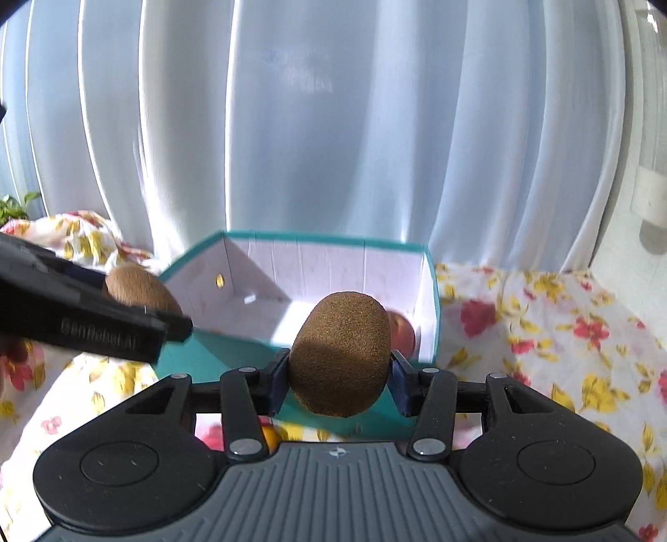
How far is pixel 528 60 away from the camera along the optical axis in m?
0.322

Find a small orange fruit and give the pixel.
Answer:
[269,435]

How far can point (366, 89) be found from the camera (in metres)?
0.393

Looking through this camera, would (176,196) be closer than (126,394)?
No

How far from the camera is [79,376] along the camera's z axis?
0.974ft

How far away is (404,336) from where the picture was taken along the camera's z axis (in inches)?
12.85

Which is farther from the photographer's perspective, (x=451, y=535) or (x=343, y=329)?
(x=343, y=329)

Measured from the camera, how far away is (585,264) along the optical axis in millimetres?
517

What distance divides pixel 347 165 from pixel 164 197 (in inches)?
12.53

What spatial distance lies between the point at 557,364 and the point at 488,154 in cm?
32.8

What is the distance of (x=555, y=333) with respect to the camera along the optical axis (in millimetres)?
370

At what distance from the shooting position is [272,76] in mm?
373

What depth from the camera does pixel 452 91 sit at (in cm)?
38.0

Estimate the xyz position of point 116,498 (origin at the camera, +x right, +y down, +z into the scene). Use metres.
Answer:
(-0.038, 0.038, 0.033)

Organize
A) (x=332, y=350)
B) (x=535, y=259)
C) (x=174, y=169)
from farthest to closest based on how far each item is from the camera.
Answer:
1. (x=535, y=259)
2. (x=174, y=169)
3. (x=332, y=350)

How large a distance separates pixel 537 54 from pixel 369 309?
511 millimetres

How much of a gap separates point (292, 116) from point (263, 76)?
7.8 centimetres

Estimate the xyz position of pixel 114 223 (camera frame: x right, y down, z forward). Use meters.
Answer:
(-0.459, -0.120, 0.513)
